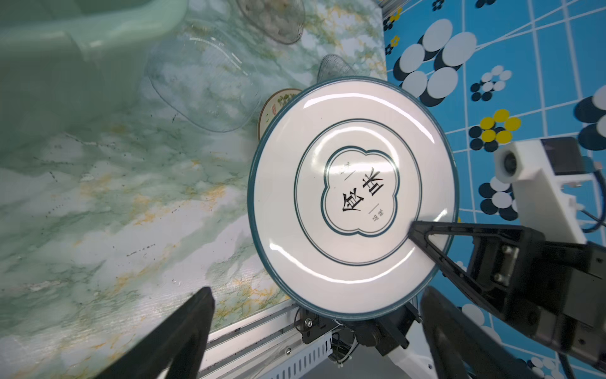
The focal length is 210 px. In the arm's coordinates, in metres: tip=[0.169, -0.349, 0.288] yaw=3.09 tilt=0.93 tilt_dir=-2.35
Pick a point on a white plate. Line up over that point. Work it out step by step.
White plate: pixel (354, 170)
Going straight down, the gripper lands at: (184, 245)
Error right in the picture ≈ 0.077 m
Error up in the picture ≈ 0.071 m
Picture right, in the arm's axes = (cos(yaw), sin(yaw)) = (cos(3.09), sin(3.09)) = (-0.999, 0.052)
Picture up, in the arm's axes = (-sin(yaw), cos(yaw)) = (-0.052, -0.999)
Move = error right × picture right + error up × picture up = 0.077 × (-0.999, 0.052) + 0.071 × (-0.052, -0.999) = (-0.081, -0.067) m
Target = tip + move = (0.169, -0.349) + (-0.081, -0.067) = (0.088, -0.416) m
Length of the move = √((-0.081)² + (-0.067)²) = 0.105 m
Lined up to begin with (within 0.02 m)? 0.105 ≥ 0.02, so no
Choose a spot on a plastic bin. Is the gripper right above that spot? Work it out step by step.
Plastic bin: pixel (74, 46)
Going straight down, the gripper lands at: (184, 245)
Error right in the picture ≈ -0.096 m
Error up in the picture ≈ 0.114 m
Picture right, in the arm's axes = (cos(yaw), sin(yaw)) = (cos(3.09), sin(3.09)) = (-0.999, 0.052)
Picture up, in the arm's axes = (-sin(yaw), cos(yaw)) = (-0.052, -0.999)
Move = error right × picture right + error up × picture up = -0.096 × (-0.999, 0.052) + 0.114 × (-0.052, -0.999) = (0.090, -0.119) m
Target = tip + move = (0.169, -0.349) + (0.090, -0.119) = (0.259, -0.468) m
Length of the move = √(0.090² + (-0.119)²) = 0.149 m
Lined up (within 0.02 m)? 0.149 ≥ 0.02, so no
